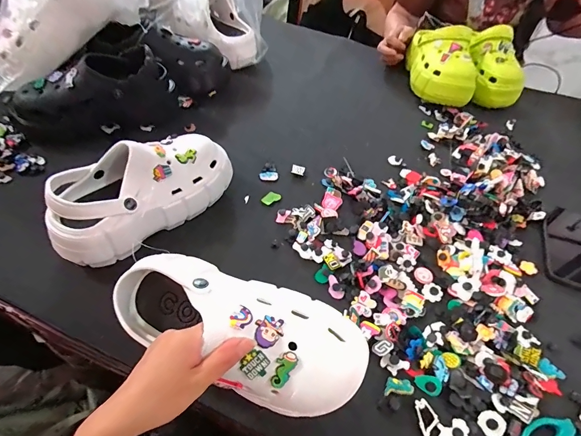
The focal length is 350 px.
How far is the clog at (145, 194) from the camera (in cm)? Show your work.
Edges: (50, 241), (227, 152)
Real span ≈ 28.3 cm
Span in pixels = sqrt((227 - 50)^2 + (241 - 152)^2) = 198 px
Distance = focal length * real span / span in pixels = 350 * 28.3 / 198 = 50.0 cm
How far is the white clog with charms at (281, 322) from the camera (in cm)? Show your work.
Edges: (118, 280), (361, 384)
Real span ≈ 26.1 cm
Span in pixels = sqrt((361 - 118)^2 + (384 - 280)^2) = 264 px
Distance = focal length * real span / span in pixels = 350 * 26.1 / 264 = 34.6 cm
